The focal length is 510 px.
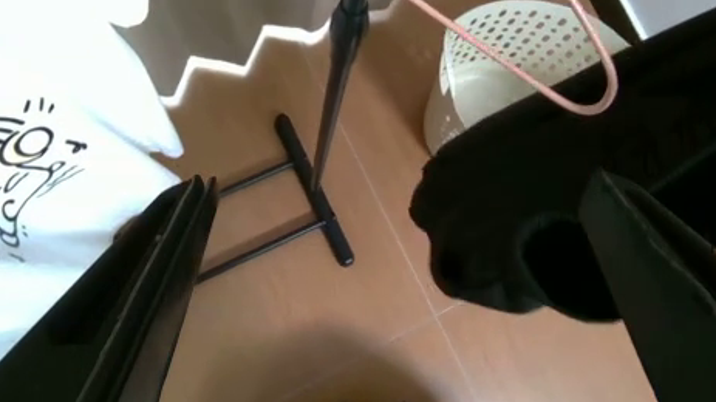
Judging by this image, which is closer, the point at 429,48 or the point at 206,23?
the point at 206,23

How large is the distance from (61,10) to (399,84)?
1004 mm

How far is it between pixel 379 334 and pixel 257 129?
0.597 m

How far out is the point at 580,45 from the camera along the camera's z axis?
1171 millimetres

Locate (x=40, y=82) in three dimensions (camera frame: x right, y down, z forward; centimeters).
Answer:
(-29.7, -11.1, 47.4)

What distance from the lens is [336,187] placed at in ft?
4.235

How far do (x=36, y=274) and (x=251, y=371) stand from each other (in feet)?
2.360

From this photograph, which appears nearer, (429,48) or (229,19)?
(229,19)

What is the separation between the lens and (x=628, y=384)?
1.281m

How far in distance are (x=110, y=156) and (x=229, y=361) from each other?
67.2cm

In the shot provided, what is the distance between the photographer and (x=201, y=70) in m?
1.291

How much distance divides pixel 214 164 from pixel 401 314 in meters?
0.593

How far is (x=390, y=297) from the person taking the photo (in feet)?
4.109

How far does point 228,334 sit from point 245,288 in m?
0.114

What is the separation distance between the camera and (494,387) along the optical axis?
48.59 inches

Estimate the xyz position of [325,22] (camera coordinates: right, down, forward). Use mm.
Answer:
(-81, -448, 1278)

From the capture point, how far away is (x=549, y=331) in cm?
128.6

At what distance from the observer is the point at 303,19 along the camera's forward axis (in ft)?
4.081

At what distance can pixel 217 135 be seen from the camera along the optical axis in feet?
4.159

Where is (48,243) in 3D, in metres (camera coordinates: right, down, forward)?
(-0.369, 0.051, 0.599)
